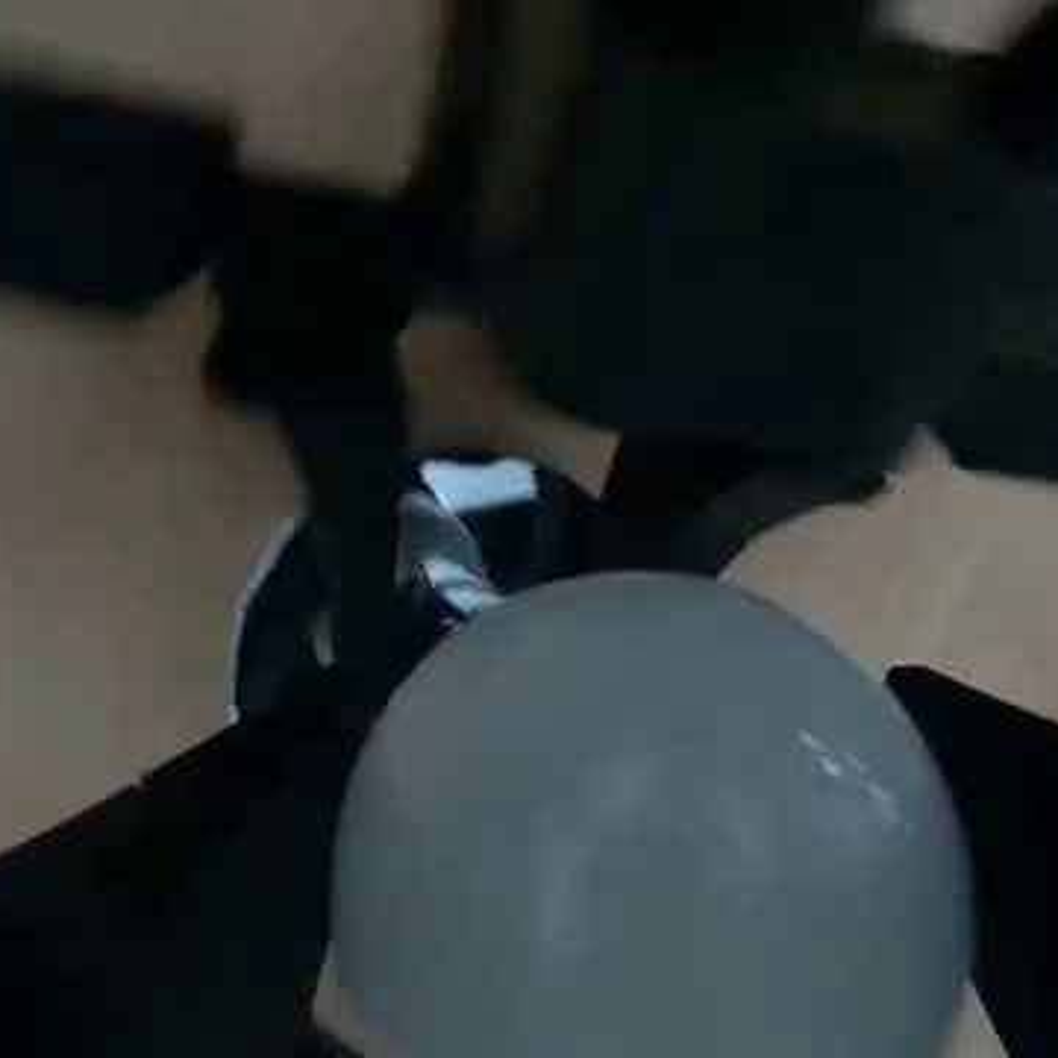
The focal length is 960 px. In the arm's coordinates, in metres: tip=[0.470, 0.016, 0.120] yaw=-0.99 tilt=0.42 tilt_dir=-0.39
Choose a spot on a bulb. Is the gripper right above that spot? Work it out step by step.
Bulb: at (648, 839)
Where the gripper would land: (629, 696)
Gap right in the image ≈ -0.012 m
Gap up in the image ≈ -0.002 m
Image right, in the arm's axes = (cos(yaw), sin(yaw)) = (cos(-0.99), sin(-0.99)) = (0.549, -0.836)
Image up, in the arm's axes = (-sin(yaw), cos(yaw)) = (0.836, 0.549)
Move = gap right × image right + gap up × image up = -0.012 × (0.549, -0.836) + (-0.002) × (0.836, 0.549) = (-0.008, 0.009) m
Goal = tip + move = (0.470, 0.016) + (-0.008, 0.009) = (0.462, 0.025) m
Distance to move = √((-0.008)² + 0.009²) = 0.012 m
Lined up (within 0.02 m)? 0.012 < 0.02, so yes
